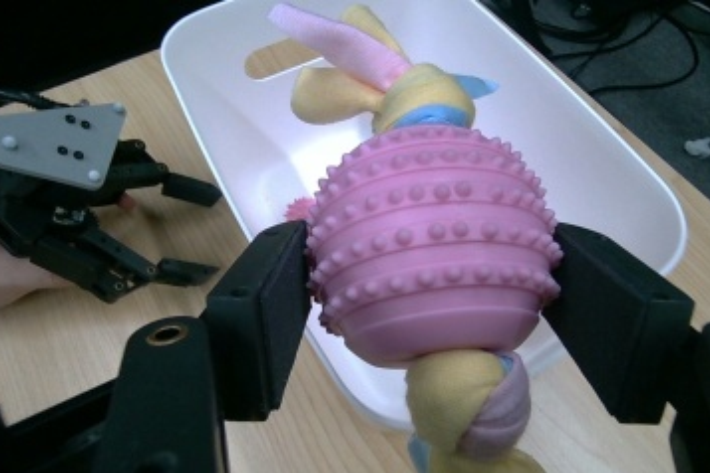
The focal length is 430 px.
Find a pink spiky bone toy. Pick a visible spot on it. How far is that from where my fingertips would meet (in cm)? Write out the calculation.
Where the fingertips would meet: pixel (427, 263), depth ≈ 11.2 cm
Pink spiky bone toy: pixel (436, 251), depth ≈ 7.7 cm
Forward = object depth - fingertip depth = 7.7 - 11.2 = -3.5 cm
Right of the fingertips ≈ -0.1 cm
Down from the fingertips ≈ -0.4 cm
Total distance = √(forward² + right² + down²) = √((-3.5)² + (-0.1)² + (-0.4)²) = 3.5 cm
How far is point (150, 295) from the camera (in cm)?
32.3
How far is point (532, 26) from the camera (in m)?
1.335
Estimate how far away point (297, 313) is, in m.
0.088
